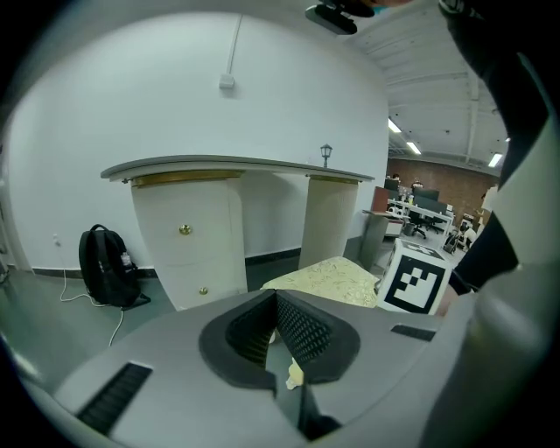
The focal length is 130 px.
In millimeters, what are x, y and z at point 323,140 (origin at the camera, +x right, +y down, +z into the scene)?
(379, -683, 931)

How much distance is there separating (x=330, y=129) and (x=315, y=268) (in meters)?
1.12

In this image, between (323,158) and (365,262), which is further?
(365,262)

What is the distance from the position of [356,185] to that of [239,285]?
0.74m

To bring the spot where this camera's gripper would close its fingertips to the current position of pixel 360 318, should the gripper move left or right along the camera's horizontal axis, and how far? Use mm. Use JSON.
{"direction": "right", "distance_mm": 40}

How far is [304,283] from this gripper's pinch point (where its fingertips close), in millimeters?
278

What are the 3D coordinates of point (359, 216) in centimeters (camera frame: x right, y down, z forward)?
(98.5, -9.5, 142.2)

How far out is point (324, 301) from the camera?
84mm

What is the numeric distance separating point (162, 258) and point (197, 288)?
0.474ft

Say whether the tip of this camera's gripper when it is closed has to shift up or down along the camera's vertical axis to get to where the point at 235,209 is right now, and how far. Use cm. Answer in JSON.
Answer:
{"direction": "up", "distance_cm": 10.4}

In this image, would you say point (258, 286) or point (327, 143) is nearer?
point (258, 286)

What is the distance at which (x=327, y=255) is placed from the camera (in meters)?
0.73

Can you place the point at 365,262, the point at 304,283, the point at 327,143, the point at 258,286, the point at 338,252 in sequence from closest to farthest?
the point at 304,283 → the point at 338,252 → the point at 258,286 → the point at 327,143 → the point at 365,262

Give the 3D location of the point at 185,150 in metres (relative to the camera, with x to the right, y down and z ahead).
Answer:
(-0.532, -0.434, 0.628)

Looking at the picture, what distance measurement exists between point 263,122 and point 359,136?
3.235 ft

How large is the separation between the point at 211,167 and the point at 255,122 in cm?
70.9

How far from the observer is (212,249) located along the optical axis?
364 millimetres

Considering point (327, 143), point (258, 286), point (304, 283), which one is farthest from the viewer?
point (327, 143)

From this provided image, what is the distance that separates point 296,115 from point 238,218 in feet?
2.87

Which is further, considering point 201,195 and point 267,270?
point 267,270

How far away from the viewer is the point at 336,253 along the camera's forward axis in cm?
73.3

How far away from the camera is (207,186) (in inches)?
12.11

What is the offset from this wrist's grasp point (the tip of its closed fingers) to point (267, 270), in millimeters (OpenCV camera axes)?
(-82, 319, 912)

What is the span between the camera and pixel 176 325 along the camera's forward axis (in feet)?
0.16

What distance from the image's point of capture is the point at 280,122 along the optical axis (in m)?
0.77

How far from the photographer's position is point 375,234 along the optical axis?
1306 mm

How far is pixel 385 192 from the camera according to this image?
147.6 centimetres
